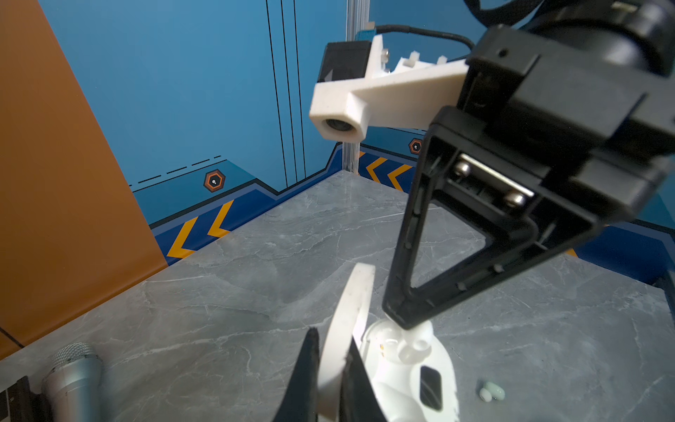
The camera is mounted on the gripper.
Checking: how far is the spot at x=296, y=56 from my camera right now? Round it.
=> approximately 0.55 m
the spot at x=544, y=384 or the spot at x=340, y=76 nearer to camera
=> the spot at x=340, y=76
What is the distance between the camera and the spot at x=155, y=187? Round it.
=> approximately 0.42 m
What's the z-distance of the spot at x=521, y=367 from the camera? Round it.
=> approximately 0.31 m
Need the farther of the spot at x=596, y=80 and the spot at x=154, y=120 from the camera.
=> the spot at x=154, y=120
